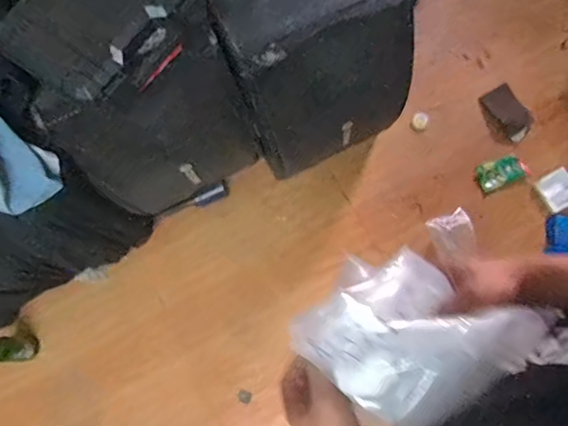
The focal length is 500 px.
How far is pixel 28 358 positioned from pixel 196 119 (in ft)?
2.543

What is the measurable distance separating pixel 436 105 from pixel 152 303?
967 mm

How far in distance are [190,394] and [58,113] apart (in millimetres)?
741

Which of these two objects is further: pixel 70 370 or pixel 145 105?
pixel 70 370

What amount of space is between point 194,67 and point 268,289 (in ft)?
2.152

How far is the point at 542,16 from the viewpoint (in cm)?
151.1

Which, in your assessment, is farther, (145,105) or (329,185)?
(329,185)

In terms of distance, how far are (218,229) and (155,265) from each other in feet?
0.642

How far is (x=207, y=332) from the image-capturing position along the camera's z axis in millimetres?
1341

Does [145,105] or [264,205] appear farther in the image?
[264,205]

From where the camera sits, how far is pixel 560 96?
140.0 centimetres

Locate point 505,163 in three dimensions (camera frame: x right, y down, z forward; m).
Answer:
(0.624, -0.140, 1.366)

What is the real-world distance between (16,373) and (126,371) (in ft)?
0.964

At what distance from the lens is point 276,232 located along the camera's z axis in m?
1.432

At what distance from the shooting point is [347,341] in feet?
1.334

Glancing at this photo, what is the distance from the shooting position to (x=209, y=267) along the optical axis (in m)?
1.389

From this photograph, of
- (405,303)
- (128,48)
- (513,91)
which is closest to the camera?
(405,303)

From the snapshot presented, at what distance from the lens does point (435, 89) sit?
55.23 inches

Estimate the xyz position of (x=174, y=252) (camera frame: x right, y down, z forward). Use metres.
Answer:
(-0.300, 0.108, 1.398)

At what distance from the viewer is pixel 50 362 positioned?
4.427 ft

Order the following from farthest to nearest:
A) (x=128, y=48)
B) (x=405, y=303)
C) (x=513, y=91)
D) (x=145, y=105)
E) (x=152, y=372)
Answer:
1. (x=513, y=91)
2. (x=152, y=372)
3. (x=145, y=105)
4. (x=128, y=48)
5. (x=405, y=303)

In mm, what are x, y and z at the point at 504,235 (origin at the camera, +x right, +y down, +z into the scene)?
(589, 61, 1294)

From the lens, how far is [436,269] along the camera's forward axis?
465 millimetres
